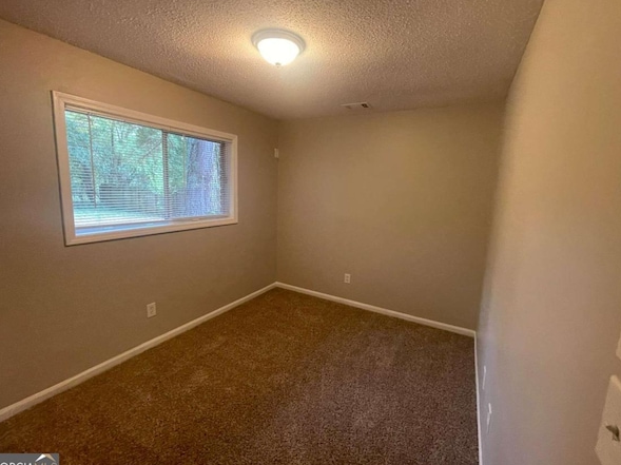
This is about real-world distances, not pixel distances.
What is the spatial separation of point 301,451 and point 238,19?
91.9 inches

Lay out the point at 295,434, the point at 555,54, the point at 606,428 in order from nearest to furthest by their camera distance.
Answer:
the point at 606,428
the point at 555,54
the point at 295,434

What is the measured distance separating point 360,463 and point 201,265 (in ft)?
6.99

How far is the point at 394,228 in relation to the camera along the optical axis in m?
3.06

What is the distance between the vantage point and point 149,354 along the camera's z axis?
2.42 metres

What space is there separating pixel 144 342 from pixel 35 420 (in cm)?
78

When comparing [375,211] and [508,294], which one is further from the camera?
[375,211]

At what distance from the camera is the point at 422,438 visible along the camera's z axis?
65.9 inches

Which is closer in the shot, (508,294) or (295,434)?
(508,294)

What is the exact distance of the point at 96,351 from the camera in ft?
7.14

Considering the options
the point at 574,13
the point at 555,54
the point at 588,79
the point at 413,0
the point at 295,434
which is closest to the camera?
the point at 588,79

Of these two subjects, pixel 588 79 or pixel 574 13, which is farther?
pixel 574 13

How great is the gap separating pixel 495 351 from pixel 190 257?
253 centimetres

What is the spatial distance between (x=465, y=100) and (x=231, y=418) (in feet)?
10.1

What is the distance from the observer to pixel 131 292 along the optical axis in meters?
2.34

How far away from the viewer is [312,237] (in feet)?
11.9

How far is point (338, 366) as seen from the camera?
2.32 meters

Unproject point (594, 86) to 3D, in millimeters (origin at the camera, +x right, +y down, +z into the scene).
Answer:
(584, -300, 545)

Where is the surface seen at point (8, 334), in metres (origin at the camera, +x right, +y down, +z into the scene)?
(-1.80, 0.61, 1.76)

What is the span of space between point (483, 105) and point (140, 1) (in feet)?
8.68

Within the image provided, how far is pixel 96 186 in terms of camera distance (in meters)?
2.06

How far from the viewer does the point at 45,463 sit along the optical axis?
1.42 m

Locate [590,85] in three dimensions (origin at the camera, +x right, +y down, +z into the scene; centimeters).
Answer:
(59, -31, 56)
